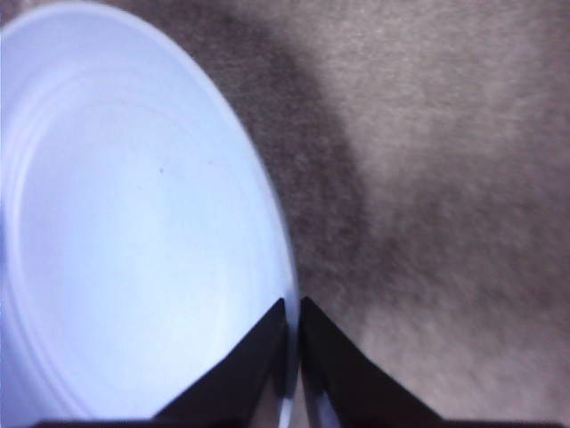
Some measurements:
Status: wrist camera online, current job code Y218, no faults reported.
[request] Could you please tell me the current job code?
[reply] The current job code is Y218.
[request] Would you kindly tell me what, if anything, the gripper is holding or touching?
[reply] The rim of a pale plate
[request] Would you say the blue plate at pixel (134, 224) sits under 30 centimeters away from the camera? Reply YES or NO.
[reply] YES
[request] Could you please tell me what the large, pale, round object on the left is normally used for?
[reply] It is normally used for serving or holding food.
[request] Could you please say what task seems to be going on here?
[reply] Picking up or placing a plate
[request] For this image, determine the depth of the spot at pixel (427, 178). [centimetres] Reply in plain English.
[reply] In this image, the depth of the spot at pixel (427, 178) is roughly 11.8 centimeters.
